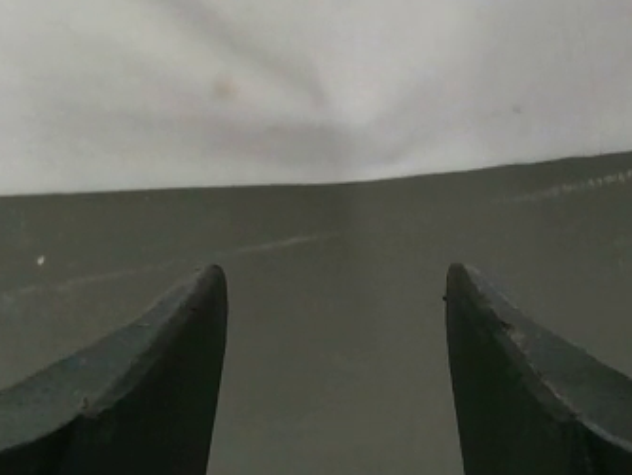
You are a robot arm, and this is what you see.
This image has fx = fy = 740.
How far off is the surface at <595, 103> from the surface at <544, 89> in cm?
1.7
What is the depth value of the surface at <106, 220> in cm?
27.5
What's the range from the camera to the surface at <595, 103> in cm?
23.3
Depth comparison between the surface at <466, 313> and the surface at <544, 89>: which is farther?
surface at <544, 89>
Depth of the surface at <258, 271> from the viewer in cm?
27.2
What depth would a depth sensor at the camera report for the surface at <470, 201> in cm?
25.8
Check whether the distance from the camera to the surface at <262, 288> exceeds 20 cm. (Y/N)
Y
